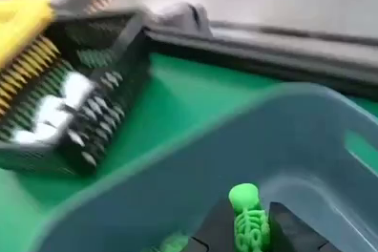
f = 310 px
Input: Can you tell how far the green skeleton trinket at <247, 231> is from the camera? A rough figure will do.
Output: 4 inches.
